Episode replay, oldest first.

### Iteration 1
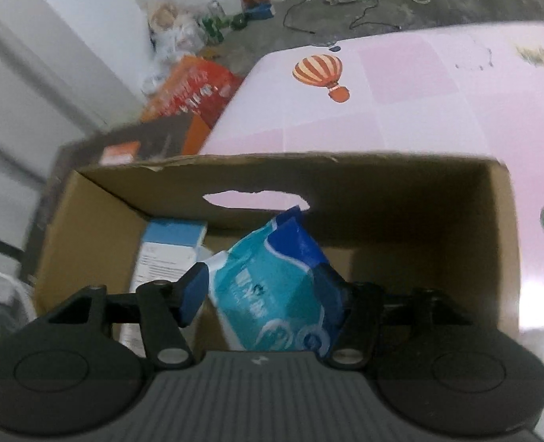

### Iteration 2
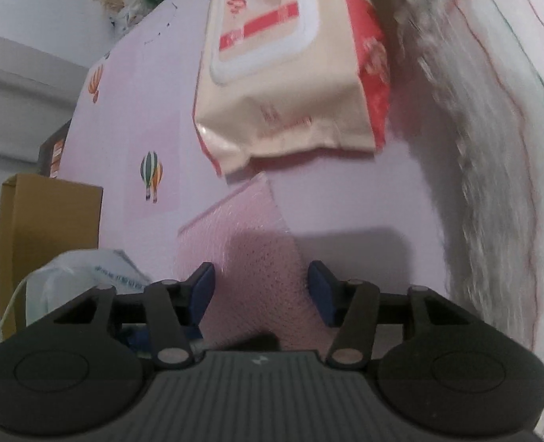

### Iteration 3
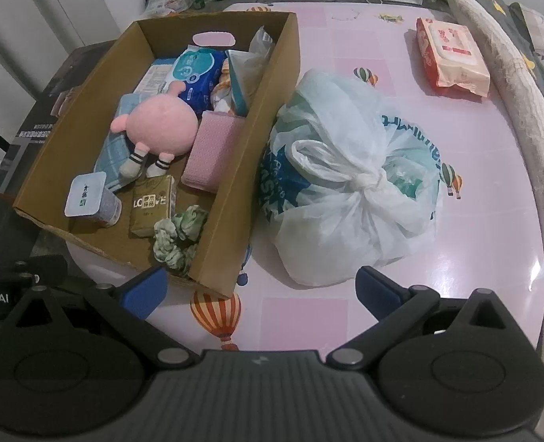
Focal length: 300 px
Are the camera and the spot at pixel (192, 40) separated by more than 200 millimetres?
yes

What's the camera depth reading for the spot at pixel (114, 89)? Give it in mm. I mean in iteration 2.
353 millimetres

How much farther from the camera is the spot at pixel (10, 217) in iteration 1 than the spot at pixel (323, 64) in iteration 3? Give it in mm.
379 millimetres

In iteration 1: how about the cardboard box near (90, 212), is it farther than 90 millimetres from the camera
yes

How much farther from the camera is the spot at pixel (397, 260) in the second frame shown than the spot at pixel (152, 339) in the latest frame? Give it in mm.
76 millimetres

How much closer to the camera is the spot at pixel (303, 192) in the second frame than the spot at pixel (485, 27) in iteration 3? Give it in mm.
180 millimetres

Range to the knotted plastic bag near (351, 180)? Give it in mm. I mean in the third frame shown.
255 millimetres

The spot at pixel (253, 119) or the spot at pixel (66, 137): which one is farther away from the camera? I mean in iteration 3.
the spot at pixel (66, 137)

